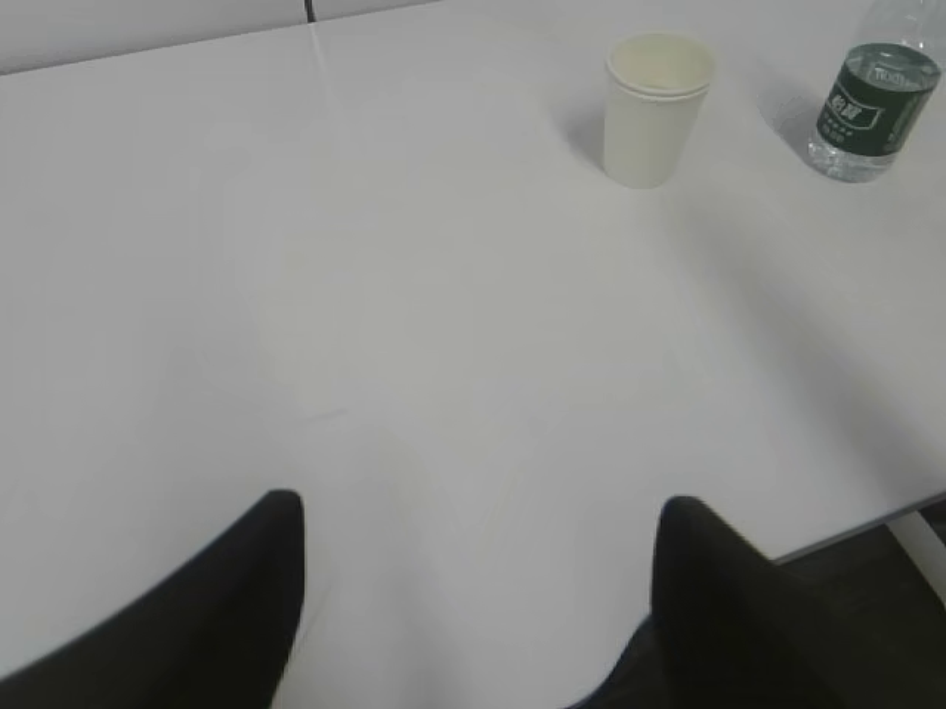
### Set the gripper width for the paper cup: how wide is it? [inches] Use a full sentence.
The span of the paper cup from edge to edge is 2.3 in.

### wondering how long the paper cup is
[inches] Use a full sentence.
The longest measurement of the paper cup is around 4.1 in.

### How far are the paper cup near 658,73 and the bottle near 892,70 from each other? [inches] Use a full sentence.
The 3D distance between the paper cup near 658,73 and the bottle near 892,70 comes to 5.8 in.

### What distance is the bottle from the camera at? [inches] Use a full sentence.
The camera's distance to the bottle comes out to 18.6 in.

